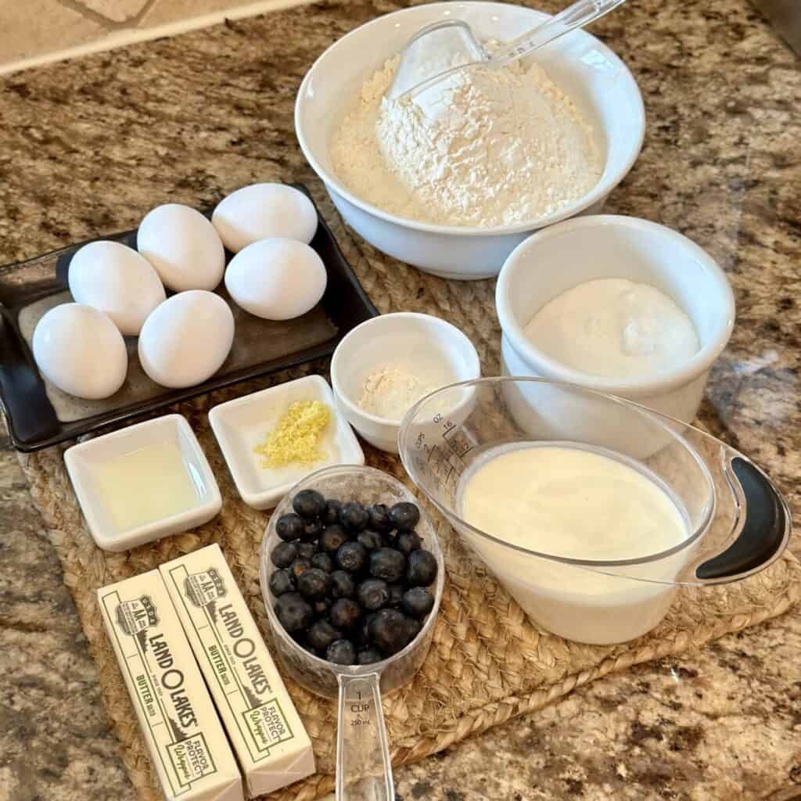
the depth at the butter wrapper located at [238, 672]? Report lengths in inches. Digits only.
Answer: 26.4
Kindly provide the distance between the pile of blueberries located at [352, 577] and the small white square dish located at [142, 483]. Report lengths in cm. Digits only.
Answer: 13.4
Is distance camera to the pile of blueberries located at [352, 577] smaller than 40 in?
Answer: yes
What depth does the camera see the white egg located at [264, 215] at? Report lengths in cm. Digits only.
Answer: 82.5
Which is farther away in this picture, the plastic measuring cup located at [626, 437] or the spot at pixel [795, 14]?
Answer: spot at pixel [795, 14]
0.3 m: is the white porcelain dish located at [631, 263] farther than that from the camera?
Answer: yes
